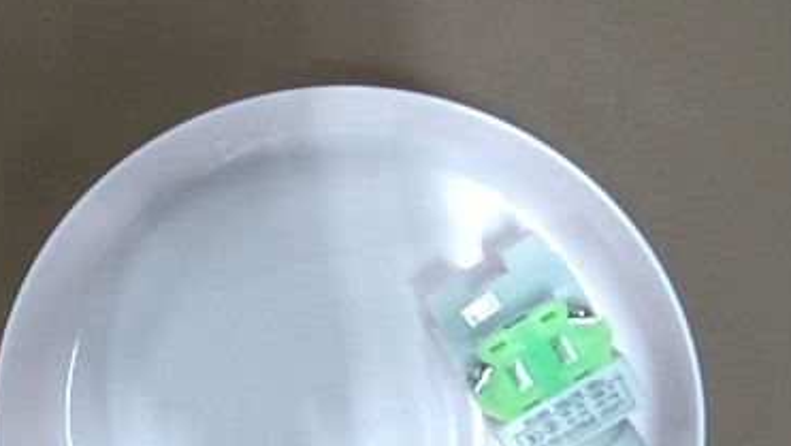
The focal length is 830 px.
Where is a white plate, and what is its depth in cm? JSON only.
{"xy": [220, 348], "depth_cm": 22.5}
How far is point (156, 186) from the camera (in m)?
0.21
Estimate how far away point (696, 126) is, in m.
0.21
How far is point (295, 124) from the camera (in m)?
0.20
